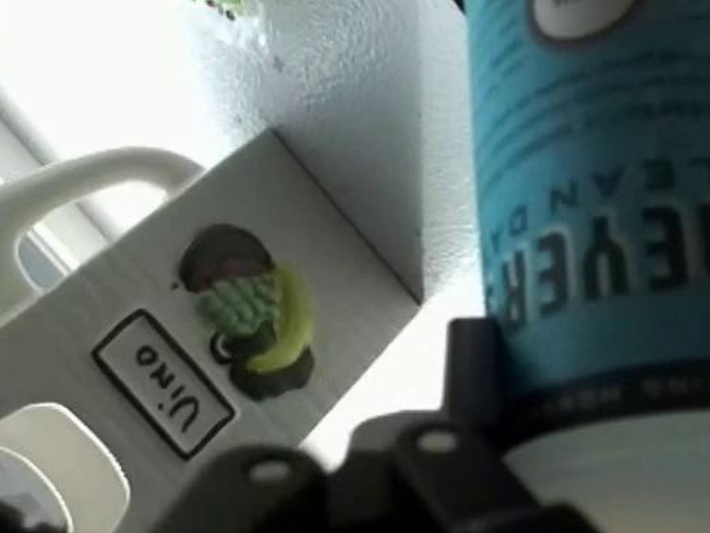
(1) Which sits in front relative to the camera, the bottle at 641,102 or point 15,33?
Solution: bottle at 641,102
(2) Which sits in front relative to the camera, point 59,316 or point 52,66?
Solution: point 59,316
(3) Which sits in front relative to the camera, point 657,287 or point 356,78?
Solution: point 657,287
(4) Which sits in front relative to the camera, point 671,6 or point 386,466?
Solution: point 386,466
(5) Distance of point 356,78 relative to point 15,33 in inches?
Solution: 8.8
